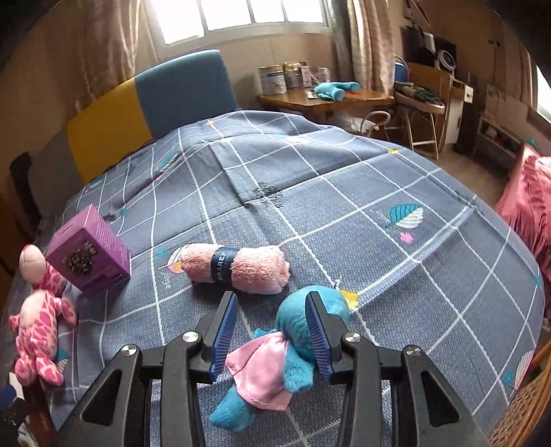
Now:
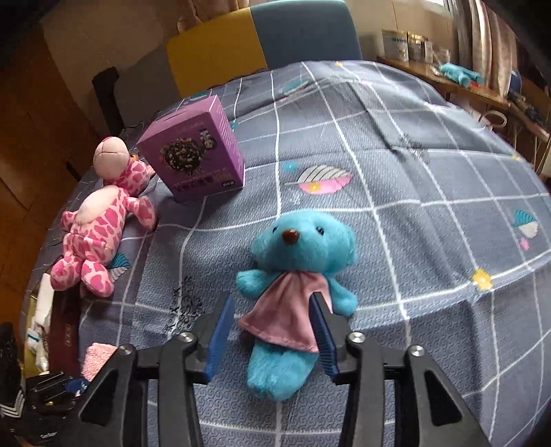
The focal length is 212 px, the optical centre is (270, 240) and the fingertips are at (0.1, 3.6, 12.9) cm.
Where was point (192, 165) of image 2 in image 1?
[87, 269]
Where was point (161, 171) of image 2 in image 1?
[68, 276]
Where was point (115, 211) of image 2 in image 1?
[46, 313]
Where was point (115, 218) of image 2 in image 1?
[48, 319]
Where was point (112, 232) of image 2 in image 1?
[49, 331]
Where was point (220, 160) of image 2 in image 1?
[104, 261]
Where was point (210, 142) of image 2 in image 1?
[93, 249]
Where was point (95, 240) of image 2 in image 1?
[38, 340]
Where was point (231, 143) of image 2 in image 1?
[111, 243]
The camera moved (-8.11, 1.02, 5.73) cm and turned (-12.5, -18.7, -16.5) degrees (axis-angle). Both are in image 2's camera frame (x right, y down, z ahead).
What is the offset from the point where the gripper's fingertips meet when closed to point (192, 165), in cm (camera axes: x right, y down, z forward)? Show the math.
Same point in image 1: (87, 269)
Lens distortion: too large to triangulate
Depth by eye ~ 22.8 cm
Right of the camera ~ -9.3 cm
Down from the camera ~ -8.9 cm
From the fingertips = (right, down, depth) - fingertips = (-9.3, -8.9, 22.8) - (0.1, 3.6, 12.9) = (-9.4, -12.5, 9.9) cm
If I closed now, would that point be between the fingertips? no
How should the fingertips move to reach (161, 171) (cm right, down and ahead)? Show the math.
Same point in image 1: (68, 276)
Lens distortion: too large to triangulate
Depth by eye ~ 22.9 cm
Right of the camera ~ -13.6 cm
Down from the camera ~ -8.5 cm
From the fingertips = (right, down, depth) - fingertips = (-13.6, -8.5, 22.9) - (0.1, 3.6, 12.9) = (-13.7, -12.1, 10.0) cm
If I closed now, would that point be between the fingertips? no
